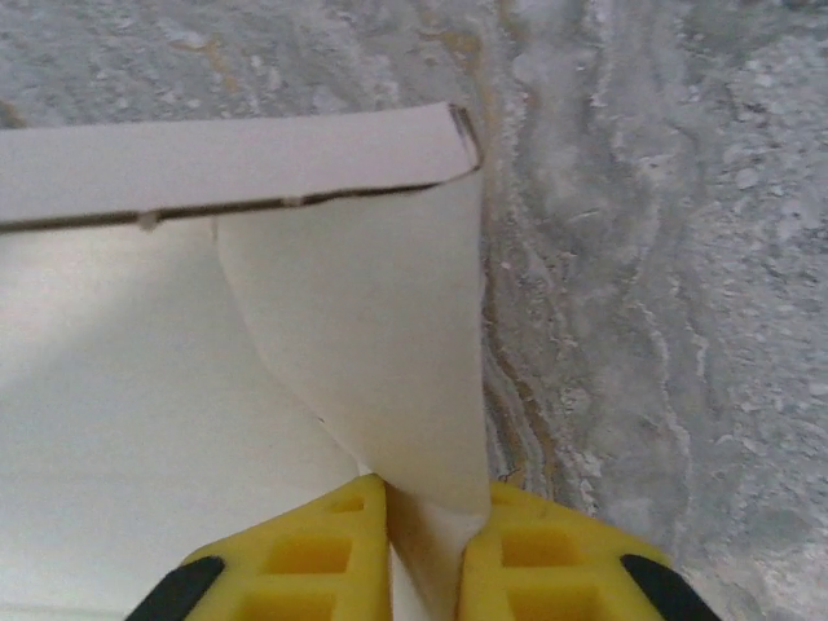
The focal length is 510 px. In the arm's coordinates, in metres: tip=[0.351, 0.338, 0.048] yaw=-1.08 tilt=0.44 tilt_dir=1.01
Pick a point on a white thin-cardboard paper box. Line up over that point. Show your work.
White thin-cardboard paper box: at (153, 440)
Going straight down, the gripper lands at: (421, 502)
Gap right in the image ≈ -0.080 m
Gap up in the image ≈ -0.001 m
Image right, in the arm's axes = (cos(yaw), sin(yaw)) = (cos(-1.08), sin(-1.08)) = (0.471, -0.882)
Image up, in the arm's axes = (-sin(yaw), cos(yaw)) = (0.882, 0.471)
Move = gap right * image right + gap up * image up = -0.080 * (0.471, -0.882) + (-0.001) * (0.882, 0.471) = (-0.039, 0.070) m
Goal = tip + move = (0.351, 0.338) + (-0.039, 0.070) = (0.312, 0.408) m
Distance to move = sqrt((-0.039)^2 + 0.070^2) = 0.080 m
Lined up already (within 0.02 m)? 0.080 >= 0.02, so no
